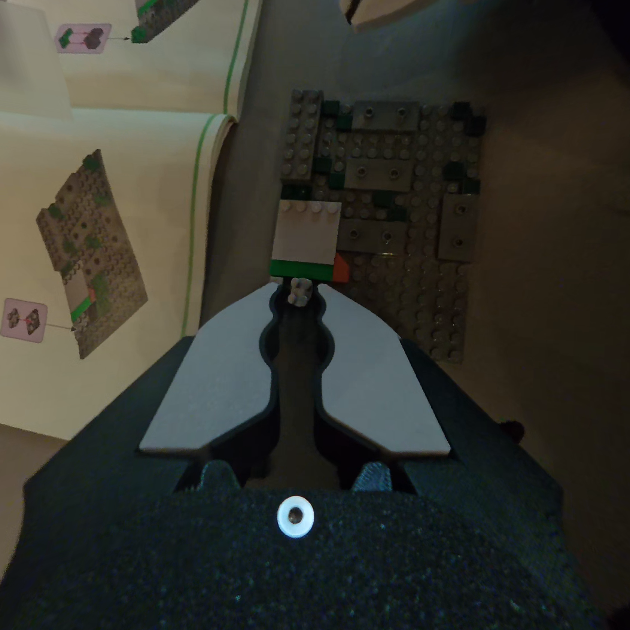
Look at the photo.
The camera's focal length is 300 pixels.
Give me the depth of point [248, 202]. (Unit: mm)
Approx. 165 mm.
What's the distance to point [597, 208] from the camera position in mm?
Approx. 148 mm.
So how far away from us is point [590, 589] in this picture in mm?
Approx. 135 mm.
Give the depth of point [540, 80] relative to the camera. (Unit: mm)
Approx. 155 mm.
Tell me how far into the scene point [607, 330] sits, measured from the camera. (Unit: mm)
Approx. 143 mm.
